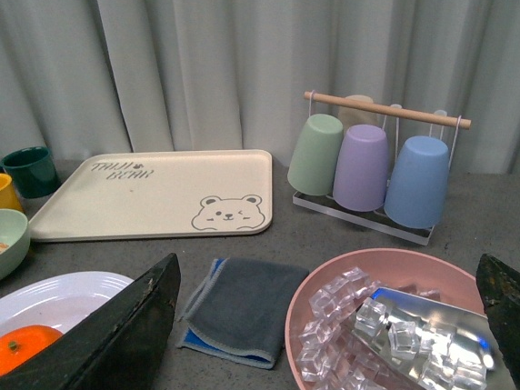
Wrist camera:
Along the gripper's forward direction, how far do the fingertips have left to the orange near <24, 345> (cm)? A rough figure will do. 13 cm.
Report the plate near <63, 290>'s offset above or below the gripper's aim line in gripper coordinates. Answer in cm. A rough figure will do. 25 cm down.
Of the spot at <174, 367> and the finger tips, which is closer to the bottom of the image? The spot at <174, 367>.
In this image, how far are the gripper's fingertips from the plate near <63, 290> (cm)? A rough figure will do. 44 cm.
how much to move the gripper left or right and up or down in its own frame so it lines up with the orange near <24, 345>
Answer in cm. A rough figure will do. 25 cm left / 22 cm down.
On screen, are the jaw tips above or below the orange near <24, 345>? Above.
